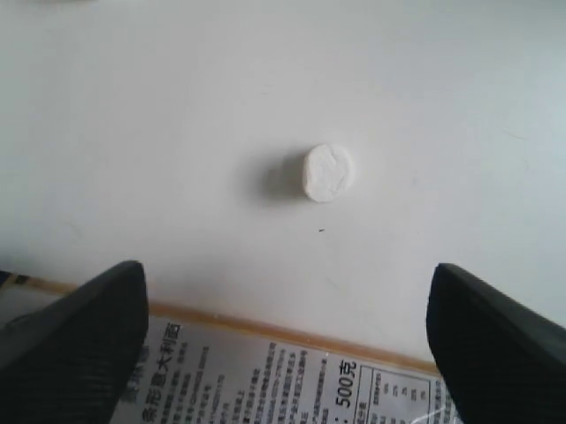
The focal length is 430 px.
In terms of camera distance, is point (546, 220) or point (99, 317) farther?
point (546, 220)

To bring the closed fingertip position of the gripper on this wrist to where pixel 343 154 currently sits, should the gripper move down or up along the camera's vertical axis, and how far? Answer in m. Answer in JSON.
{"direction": "up", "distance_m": 0.049}

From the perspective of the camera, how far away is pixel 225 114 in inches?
7.34

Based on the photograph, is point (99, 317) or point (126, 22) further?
point (126, 22)

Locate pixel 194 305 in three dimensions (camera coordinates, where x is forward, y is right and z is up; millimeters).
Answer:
(186, -37, -47)

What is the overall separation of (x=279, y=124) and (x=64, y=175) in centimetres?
9.5

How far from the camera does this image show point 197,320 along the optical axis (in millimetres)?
180

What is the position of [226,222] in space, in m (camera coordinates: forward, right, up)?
(0.187, -0.024, -0.012)

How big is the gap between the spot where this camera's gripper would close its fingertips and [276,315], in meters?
0.068

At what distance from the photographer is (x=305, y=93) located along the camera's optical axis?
186 mm

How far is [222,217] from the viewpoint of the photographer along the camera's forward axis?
0.187 m

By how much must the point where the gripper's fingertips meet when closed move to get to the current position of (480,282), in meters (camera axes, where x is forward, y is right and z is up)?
(-0.015, 0.046, 0.013)

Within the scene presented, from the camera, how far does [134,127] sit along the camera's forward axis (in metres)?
0.188

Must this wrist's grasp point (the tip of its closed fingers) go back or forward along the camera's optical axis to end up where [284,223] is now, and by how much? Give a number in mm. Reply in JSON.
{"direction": "forward", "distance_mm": 66}

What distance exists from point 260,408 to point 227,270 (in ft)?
0.181

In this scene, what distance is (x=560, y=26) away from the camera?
183 millimetres

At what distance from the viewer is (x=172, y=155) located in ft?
0.614

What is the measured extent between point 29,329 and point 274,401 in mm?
116

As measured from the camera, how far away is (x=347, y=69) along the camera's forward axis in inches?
7.29

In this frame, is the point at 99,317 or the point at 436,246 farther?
the point at 436,246

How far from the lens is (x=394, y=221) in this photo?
185 mm

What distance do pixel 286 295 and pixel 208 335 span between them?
0.117ft

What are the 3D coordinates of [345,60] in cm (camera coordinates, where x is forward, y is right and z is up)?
(18.5, 2.7, 5.7)

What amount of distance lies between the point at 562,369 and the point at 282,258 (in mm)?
126

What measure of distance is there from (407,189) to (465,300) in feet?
0.296
